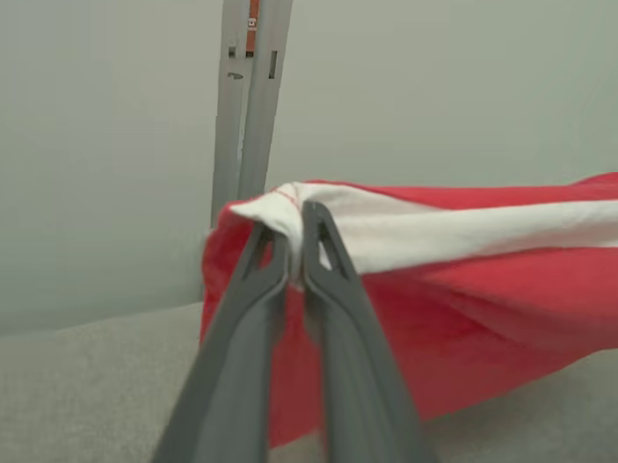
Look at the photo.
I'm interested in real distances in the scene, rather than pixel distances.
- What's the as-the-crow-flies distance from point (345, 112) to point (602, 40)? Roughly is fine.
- 18 inches.
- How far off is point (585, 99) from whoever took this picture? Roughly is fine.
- 29 inches.
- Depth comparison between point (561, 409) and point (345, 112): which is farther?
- Point (345, 112).
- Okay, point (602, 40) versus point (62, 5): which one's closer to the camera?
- Point (62, 5).
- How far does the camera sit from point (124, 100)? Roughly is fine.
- 17 inches.
